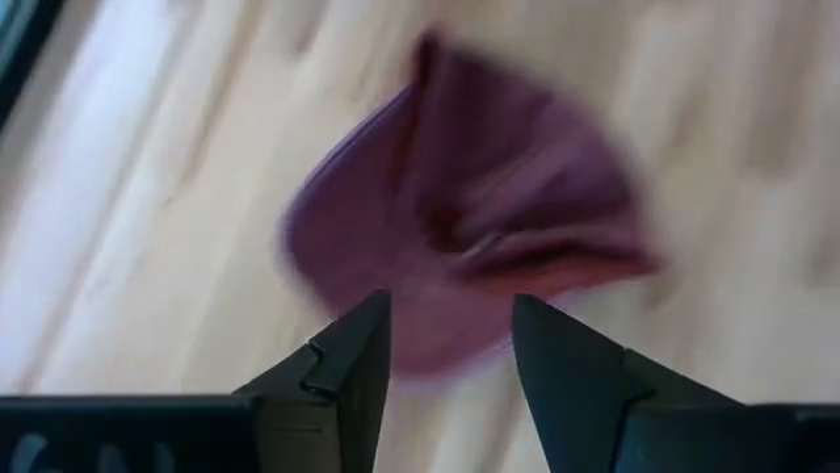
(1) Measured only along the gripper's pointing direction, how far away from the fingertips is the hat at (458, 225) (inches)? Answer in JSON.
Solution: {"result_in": 7.3}
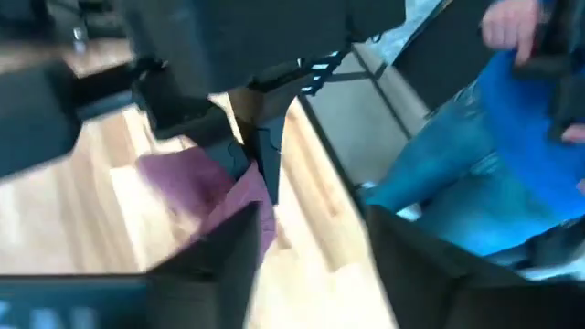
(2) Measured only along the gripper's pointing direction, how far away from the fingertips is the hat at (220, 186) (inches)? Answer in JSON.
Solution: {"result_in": 2.3}
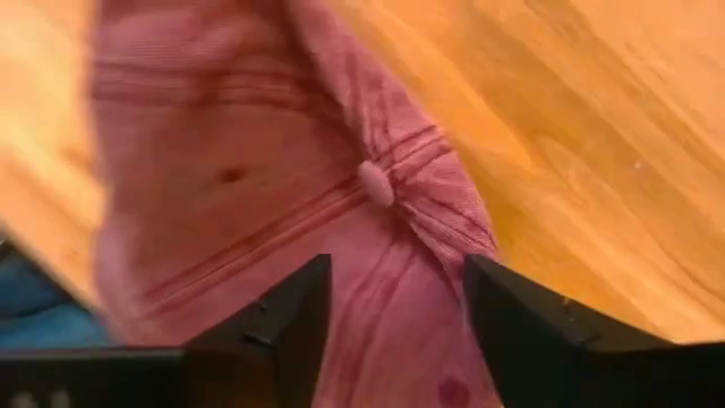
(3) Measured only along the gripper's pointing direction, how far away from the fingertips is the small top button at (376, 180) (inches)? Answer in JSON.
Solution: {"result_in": 1.3}
